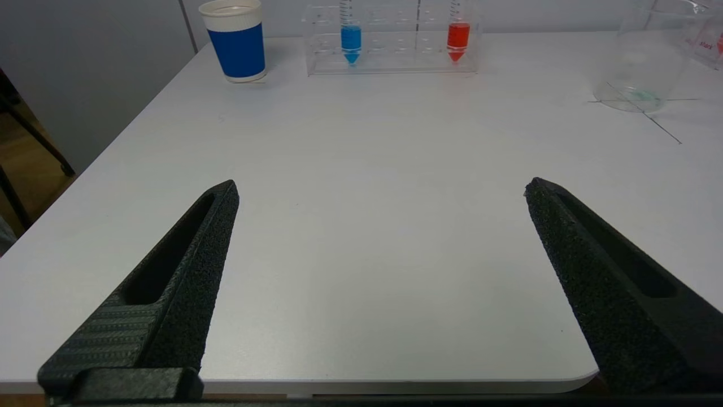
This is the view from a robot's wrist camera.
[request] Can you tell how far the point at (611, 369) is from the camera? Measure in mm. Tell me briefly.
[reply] 79 mm from the camera.
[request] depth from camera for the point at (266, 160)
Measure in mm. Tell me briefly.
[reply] It's 374 mm away.
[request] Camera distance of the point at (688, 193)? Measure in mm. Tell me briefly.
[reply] Maybe 316 mm.
